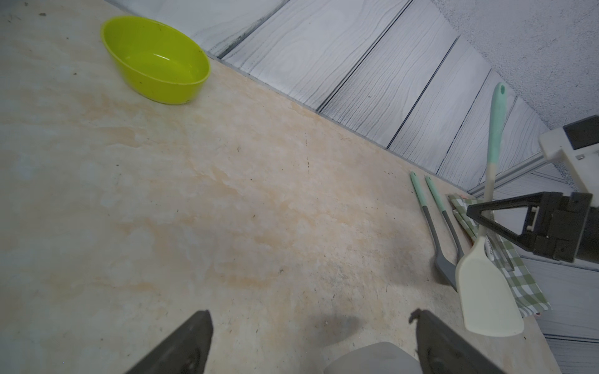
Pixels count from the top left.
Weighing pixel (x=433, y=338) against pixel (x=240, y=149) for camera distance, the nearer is pixel (x=433, y=338).
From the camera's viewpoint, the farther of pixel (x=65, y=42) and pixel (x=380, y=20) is pixel (x=380, y=20).
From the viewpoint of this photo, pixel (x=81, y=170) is 21.0 cm away.
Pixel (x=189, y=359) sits 7.7 cm from the camera.
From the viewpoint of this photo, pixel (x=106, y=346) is 16.4 cm away.
